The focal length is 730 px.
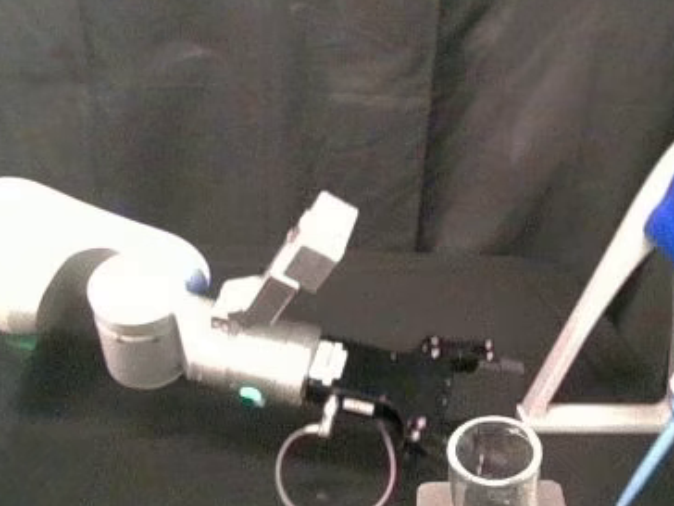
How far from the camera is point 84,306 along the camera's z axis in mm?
541

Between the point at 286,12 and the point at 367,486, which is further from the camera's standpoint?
the point at 286,12

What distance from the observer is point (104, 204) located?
2.991ft

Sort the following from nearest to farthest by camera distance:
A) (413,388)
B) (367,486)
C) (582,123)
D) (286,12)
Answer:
(413,388) → (367,486) → (286,12) → (582,123)

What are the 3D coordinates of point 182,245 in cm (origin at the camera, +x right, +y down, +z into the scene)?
(-11.0, -0.5, 54.7)

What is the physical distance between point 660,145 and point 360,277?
0.408 meters

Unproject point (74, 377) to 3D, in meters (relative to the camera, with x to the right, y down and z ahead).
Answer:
(-0.226, 0.109, 0.665)

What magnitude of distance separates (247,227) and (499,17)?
391mm

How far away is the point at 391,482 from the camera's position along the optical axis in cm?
51.3

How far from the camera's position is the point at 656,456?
0.443 meters

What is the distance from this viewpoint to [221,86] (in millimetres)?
846

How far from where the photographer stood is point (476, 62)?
0.835 metres

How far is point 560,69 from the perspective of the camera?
836 mm

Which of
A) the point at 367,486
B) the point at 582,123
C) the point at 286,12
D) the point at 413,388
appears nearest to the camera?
the point at 413,388

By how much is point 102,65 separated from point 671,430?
690mm

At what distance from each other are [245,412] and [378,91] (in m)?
0.406

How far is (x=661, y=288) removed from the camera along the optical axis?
986mm

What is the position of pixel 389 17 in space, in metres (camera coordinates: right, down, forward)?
(0.060, -0.259, 0.812)

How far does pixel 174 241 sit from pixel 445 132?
0.433 m

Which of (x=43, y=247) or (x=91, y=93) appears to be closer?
(x=43, y=247)

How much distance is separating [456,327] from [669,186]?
0.313 m

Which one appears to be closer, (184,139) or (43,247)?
(43,247)

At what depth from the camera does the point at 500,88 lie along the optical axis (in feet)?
2.782
